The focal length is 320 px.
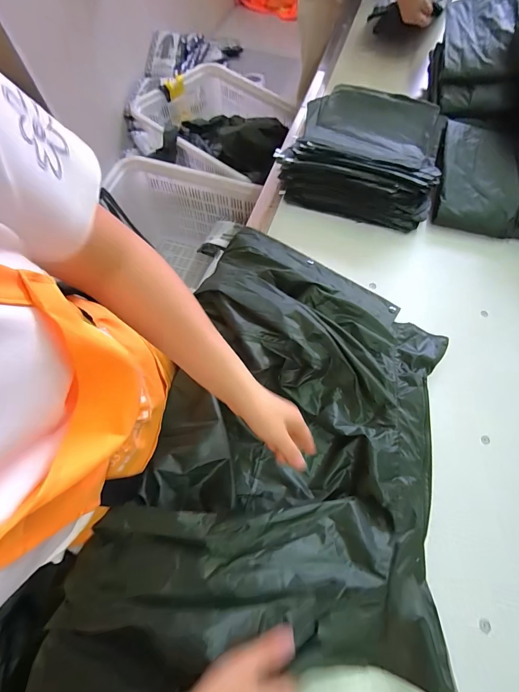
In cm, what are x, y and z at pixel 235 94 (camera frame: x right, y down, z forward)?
(-10.8, -130.5, 172.3)

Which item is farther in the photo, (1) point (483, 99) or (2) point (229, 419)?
(1) point (483, 99)

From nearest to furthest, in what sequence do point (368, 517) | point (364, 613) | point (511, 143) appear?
point (364, 613) < point (368, 517) < point (511, 143)

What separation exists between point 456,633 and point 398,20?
4.774ft

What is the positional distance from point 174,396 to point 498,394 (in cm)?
56.2

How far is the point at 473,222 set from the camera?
0.647 metres

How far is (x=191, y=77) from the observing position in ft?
5.651

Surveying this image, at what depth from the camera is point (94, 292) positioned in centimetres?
34.8

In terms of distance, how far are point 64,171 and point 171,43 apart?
233.8 cm

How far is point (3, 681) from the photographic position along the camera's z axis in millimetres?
684

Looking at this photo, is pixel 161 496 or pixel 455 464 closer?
pixel 161 496

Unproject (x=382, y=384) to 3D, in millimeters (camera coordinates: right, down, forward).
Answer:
(195, 61, 482)

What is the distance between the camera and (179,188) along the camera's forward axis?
1.455 m

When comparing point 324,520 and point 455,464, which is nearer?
point 324,520

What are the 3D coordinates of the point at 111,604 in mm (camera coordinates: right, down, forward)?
(-160, 286, 367)

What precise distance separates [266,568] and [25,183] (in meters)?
0.423

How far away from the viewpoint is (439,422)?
51.3 centimetres

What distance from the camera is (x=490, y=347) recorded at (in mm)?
559

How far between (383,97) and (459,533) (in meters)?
0.976

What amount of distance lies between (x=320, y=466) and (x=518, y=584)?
1.040 ft

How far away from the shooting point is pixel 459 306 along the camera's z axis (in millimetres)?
592

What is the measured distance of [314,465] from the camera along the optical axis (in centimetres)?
46.7

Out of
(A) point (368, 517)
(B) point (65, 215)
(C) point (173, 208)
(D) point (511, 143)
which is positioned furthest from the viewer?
(C) point (173, 208)
